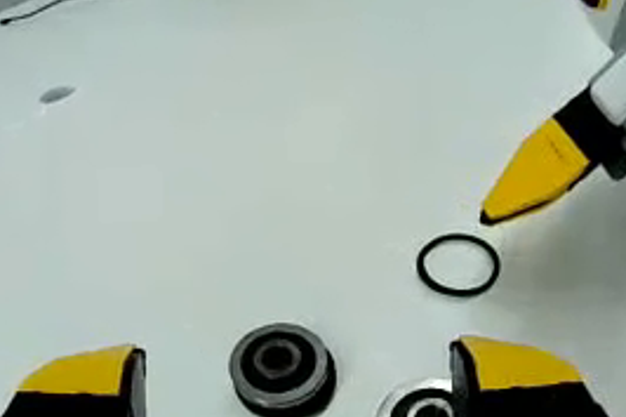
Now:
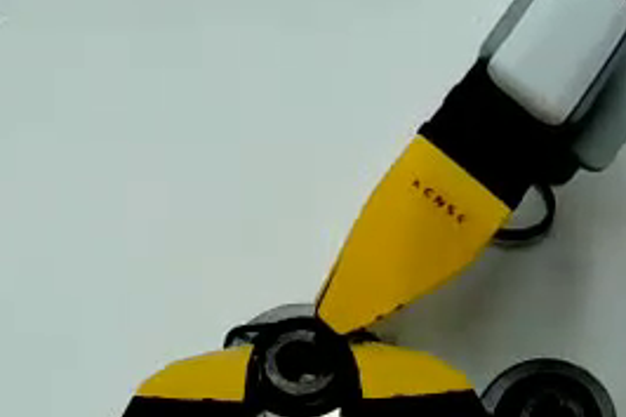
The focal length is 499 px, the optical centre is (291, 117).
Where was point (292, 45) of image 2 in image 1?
[329, 127]
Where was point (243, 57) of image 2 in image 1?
[288, 135]
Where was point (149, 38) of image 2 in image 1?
[216, 113]
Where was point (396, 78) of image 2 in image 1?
[404, 160]
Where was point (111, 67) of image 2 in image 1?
[185, 135]
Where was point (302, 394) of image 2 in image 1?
[280, 372]
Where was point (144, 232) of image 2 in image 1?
[199, 264]
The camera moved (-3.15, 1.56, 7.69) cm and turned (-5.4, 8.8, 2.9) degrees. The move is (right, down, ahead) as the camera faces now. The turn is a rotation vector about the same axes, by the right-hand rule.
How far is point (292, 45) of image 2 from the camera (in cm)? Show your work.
In image 1: (329, 127)
Lens distortion: small
Without the rotation = (329, 127) rotated by (5.4, -8.8, -2.9) degrees = (251, 80)
Parallax in x = 251 - 292 = -41 px
Pixels from centre = 251 - 291 = -40 px
Depth = (focal length * move right - pixels from centre * move ahead) / parallax = (499 * (-3.15) - (-40) * 7.69) / (-41) = (-1571.85 - (-307.6)) / (-41) = -1264.25 / (-41) = 30.8 cm
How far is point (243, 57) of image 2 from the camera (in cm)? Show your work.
In image 1: (288, 135)
Lens distortion: small
Without the rotation = (288, 135) rotated by (5.4, -8.8, -2.9) degrees = (210, 90)
Parallax in x = 210 - 243 = -33 px
Pixels from centre = 210 - 291 = -81 px
Depth = (focal length * move right - pixels from centre * move ahead) / parallax = (499 * (-3.15) - (-81) * 7.69) / (-33) = (-1571.85 - (-622.89)) / (-33) = -948.96 / (-33) = 28.8 cm
